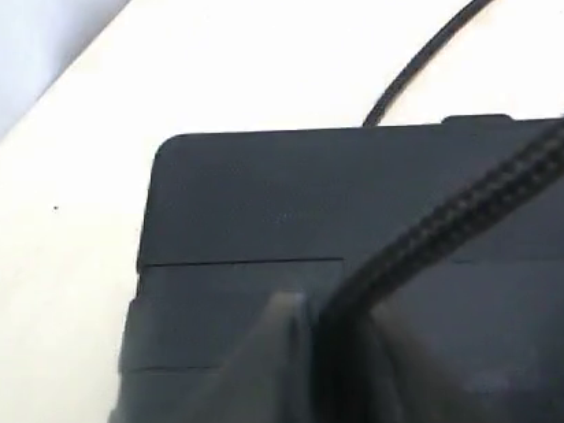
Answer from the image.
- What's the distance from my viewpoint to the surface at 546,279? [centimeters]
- 22.9 centimeters.
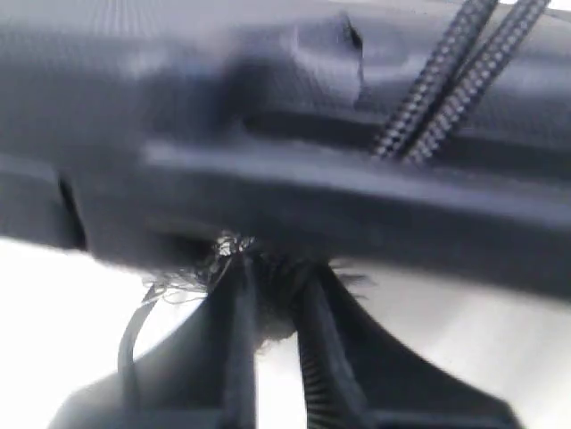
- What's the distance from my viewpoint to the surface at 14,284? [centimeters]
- 26.3 centimeters.
